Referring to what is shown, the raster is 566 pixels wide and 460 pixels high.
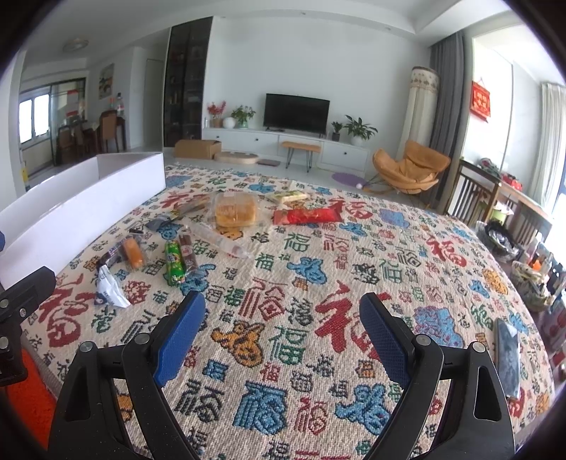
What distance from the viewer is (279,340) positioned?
8.36 inches

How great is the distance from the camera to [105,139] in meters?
2.739

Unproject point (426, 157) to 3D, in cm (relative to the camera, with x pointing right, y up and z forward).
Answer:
(157.3, 82.0, 185.7)

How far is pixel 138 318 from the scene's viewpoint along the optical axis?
20.5 cm

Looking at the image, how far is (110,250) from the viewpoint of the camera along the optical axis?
26.7cm

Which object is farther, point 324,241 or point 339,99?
point 339,99

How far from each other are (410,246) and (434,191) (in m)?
2.248

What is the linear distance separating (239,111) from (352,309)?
10.252ft

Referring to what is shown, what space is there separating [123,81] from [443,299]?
5160 millimetres

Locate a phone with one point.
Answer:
(508, 357)

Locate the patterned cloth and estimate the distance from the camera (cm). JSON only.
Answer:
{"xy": [283, 255], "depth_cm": 34.3}

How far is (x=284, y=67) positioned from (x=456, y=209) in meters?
2.740

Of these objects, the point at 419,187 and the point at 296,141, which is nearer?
the point at 419,187

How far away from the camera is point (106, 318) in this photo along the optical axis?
0.622ft

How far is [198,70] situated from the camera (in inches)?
93.25

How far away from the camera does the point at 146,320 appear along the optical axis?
0.673 ft

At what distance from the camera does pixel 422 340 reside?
2.51 inches

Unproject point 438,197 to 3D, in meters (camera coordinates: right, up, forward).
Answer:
(1.824, 0.427, 2.007)

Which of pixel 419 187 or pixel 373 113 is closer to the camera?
pixel 419 187
